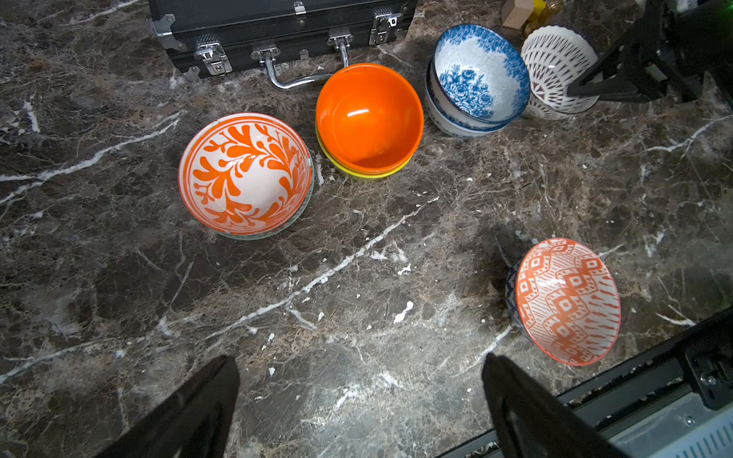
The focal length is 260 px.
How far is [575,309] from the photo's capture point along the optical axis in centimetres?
29.1

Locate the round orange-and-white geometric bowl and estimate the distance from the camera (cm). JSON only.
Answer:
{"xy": [567, 301], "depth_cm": 29.6}

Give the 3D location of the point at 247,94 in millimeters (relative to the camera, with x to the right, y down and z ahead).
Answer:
(-141, -150, 322)

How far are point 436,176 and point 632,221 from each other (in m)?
0.281

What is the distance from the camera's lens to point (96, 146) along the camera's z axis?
286mm

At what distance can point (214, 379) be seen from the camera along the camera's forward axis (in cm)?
8.0

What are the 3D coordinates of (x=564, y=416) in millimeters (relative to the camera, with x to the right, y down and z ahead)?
(52, 46, 65)

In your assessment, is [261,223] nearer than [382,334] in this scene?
Yes

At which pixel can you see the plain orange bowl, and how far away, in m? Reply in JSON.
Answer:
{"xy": [368, 115], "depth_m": 0.296}

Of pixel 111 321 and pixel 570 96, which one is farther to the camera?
pixel 570 96

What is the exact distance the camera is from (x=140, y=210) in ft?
0.914

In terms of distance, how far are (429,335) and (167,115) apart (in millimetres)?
386

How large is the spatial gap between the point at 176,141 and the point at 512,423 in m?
0.371

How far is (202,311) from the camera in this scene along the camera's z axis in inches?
10.47

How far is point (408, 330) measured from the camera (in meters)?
0.286

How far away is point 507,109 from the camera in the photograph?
295 millimetres

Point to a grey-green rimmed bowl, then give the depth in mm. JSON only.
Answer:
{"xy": [299, 212], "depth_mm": 238}

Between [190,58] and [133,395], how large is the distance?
330 mm

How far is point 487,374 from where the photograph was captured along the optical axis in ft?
0.310

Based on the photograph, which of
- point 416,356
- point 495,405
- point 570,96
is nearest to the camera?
point 495,405

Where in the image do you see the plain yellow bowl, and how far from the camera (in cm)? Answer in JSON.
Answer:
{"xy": [362, 175], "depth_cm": 26.2}
